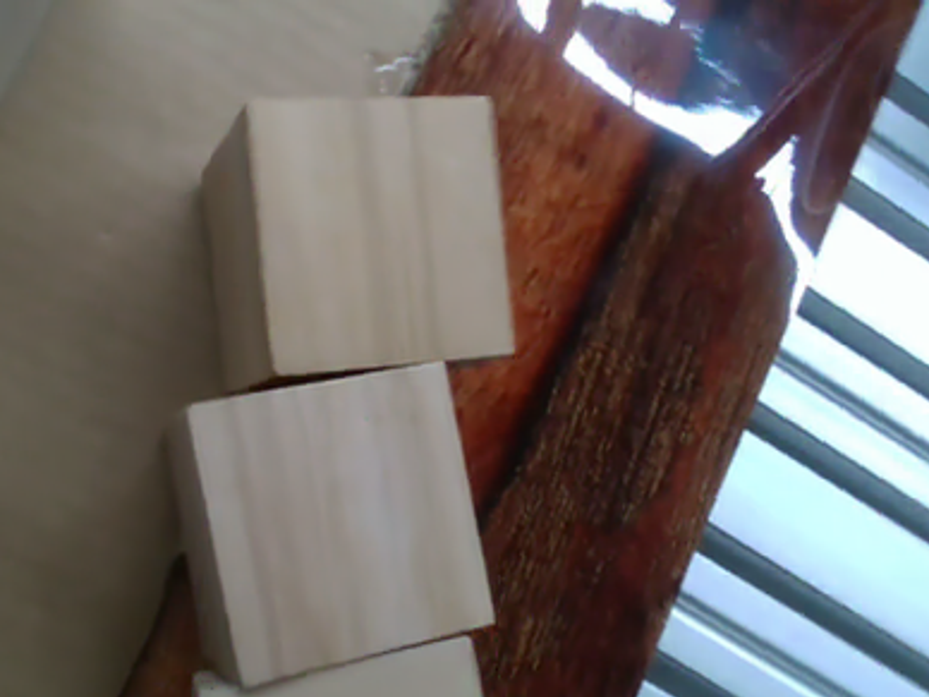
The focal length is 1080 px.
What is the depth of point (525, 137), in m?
0.318
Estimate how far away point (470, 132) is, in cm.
24.8
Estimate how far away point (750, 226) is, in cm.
32.8
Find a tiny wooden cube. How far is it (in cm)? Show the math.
Position in the image: (348, 180)
Edges: (341, 99), (369, 366)
Size in pixels = √((369 - 341)² + (366 - 99)²) = 268 px
Physical size ≈ 6.0 cm
Distance from the camera = focal length × physical size / size in pixels = 1080 × 6.0 / 268 = 24.2 cm
